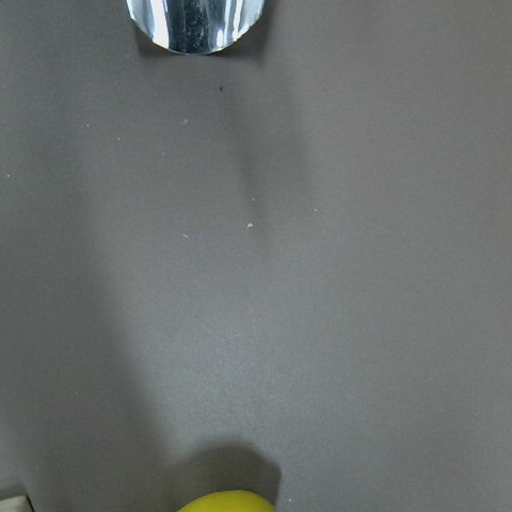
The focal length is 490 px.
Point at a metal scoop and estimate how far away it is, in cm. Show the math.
Pixel: (194, 22)
Edges: (139, 27), (250, 27)
Apparent size = 250 - 139 = 111 px
Real size ≈ 5.9 cm
Distance from the camera = focal length × real size / apparent size = 490 × 5.9 / 111 = 26.0 cm
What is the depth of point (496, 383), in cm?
31.1
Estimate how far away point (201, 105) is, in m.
0.28
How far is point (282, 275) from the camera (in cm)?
29.9
